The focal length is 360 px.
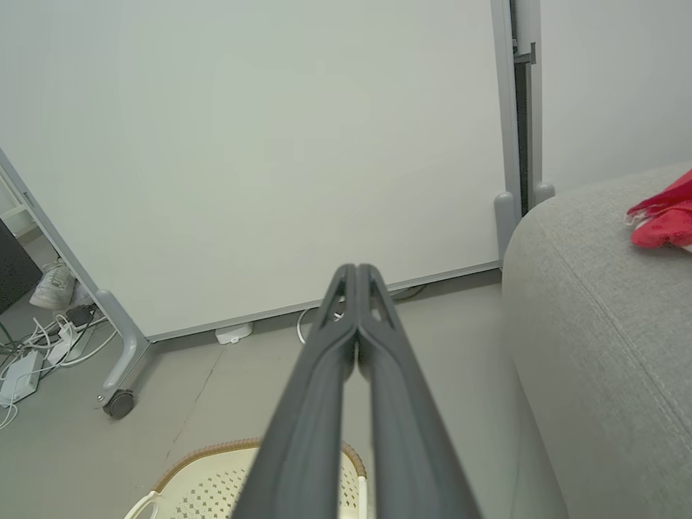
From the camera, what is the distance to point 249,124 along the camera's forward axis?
2.149 feet

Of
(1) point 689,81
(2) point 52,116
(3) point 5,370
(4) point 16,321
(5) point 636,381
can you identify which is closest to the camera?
(5) point 636,381

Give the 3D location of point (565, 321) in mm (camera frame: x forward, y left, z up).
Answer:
(313, -201, -57)

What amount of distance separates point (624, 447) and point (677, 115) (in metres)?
0.693

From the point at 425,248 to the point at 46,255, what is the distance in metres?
2.447

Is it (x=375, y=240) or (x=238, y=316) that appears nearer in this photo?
(x=375, y=240)

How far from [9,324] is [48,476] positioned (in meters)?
1.135

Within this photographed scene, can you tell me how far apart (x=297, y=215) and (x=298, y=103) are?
0.723ft

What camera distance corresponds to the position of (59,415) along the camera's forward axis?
89.6cm

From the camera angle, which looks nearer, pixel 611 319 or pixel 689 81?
pixel 611 319

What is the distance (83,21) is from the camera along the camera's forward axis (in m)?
0.577

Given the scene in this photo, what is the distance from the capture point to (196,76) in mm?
617

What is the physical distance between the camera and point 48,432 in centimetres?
85.1

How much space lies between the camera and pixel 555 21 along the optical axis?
54.8 cm

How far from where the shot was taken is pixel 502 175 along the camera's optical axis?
0.689 m

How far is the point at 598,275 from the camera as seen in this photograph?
0.302 metres

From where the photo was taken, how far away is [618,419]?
23.1cm

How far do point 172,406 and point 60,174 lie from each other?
0.550m

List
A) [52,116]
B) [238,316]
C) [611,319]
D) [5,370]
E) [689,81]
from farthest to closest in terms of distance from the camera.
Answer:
[5,370] > [238,316] > [52,116] > [689,81] > [611,319]

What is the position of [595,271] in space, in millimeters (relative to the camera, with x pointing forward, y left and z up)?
(307, -226, -11)

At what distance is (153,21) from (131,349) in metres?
0.742

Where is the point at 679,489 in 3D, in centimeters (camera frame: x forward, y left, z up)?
(17.9, -18.6, -12.9)

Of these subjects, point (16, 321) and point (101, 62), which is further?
point (16, 321)
